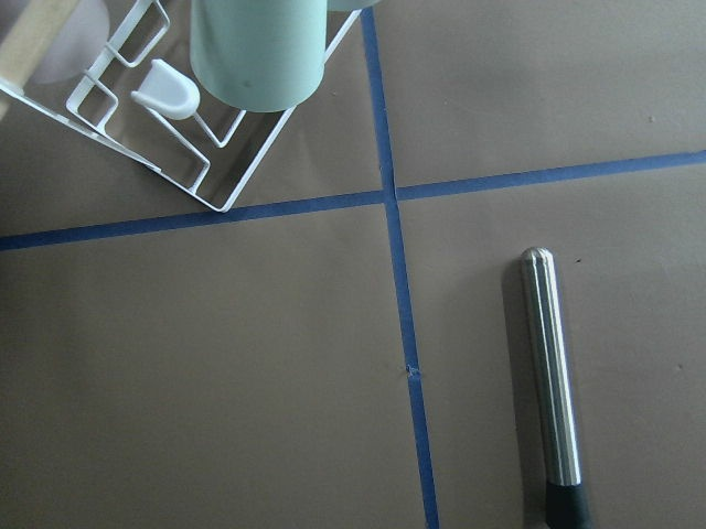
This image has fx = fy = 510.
Which is the more faraway one, point (31, 291) or point (175, 103)?
A: point (175, 103) B: point (31, 291)
B
Depth estimate for point (606, 463), please.
A: 394 millimetres B: 181 millimetres
A
Point (194, 200) is how far from the camera?
A: 144 millimetres B: 231 millimetres C: 373 millimetres
C
How far off is point (280, 359) from whoever took this picture?
A: 627 millimetres B: 230 millimetres C: 380 millimetres D: 140 millimetres
C
Any idea how far point (194, 200) is from point (516, 462)?
A: 178 millimetres B: 102 millimetres C: 58 millimetres D: 311 millimetres
D
Estimate the camera's range to point (516, 462).
A: 1669 millimetres B: 807 millimetres C: 390 millimetres D: 3452 millimetres
C
